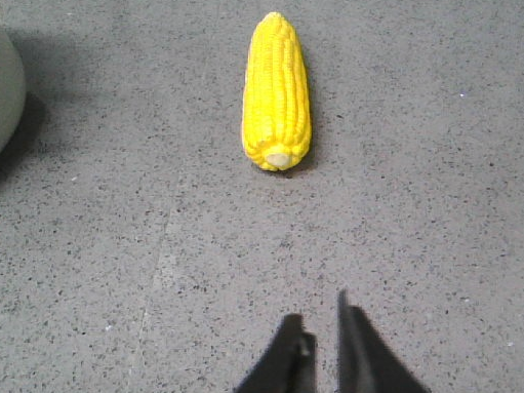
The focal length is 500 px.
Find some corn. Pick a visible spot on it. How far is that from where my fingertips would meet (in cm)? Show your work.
Where the fingertips would meet: pixel (327, 349), depth ≈ 11.7 cm
Corn: pixel (278, 90), depth ≈ 37.7 cm
Forward = object depth − fingertip depth = 37.7 − 11.7 = 26.0 cm
Right of the fingertips ≈ -3.0 cm
Down from the fingertips ≈ -12.1 cm
Total distance = √(forward² + right² + down²) = √(26.0² + (-3.0)² + (-12.1)²) = 28.8 cm
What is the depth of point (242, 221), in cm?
36.0
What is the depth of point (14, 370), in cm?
29.6
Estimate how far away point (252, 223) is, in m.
0.358
